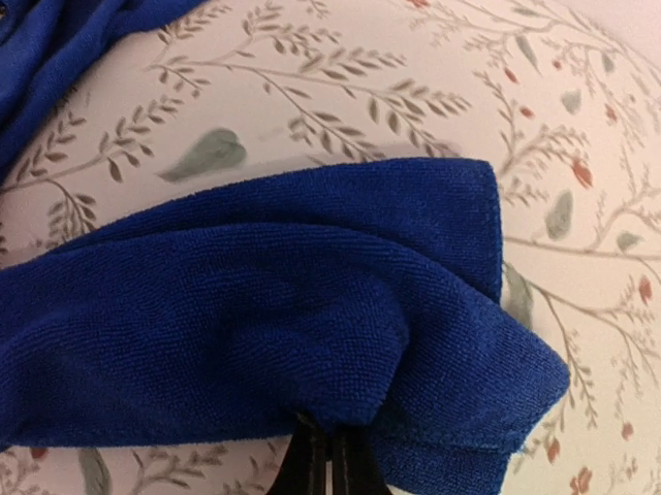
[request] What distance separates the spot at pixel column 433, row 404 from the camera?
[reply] 9.2 centimeters
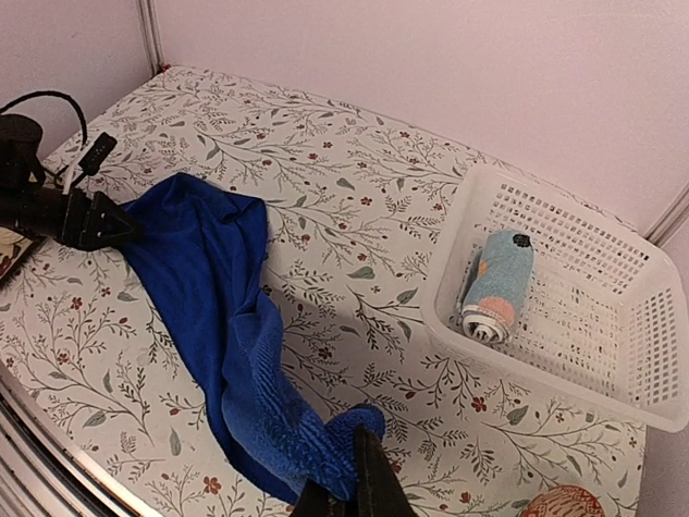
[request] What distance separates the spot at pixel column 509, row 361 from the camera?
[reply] 28.9 centimeters
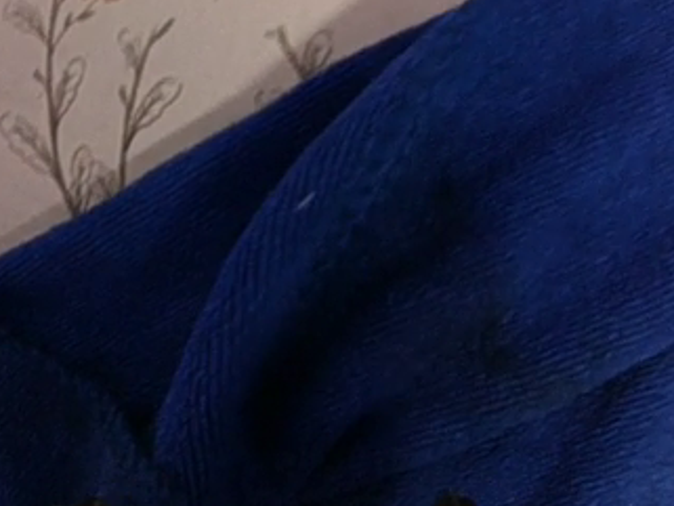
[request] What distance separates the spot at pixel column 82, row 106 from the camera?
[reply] 13.2 centimeters
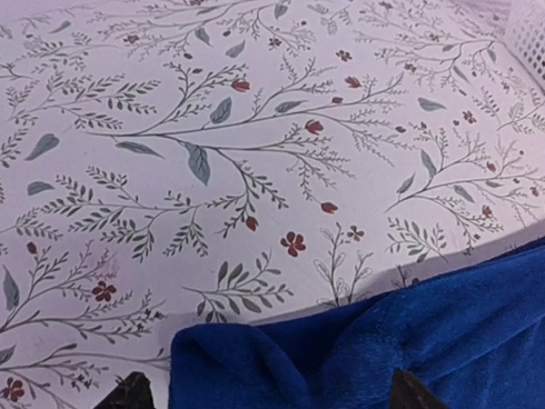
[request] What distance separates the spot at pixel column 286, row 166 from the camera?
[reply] 28.2 centimeters
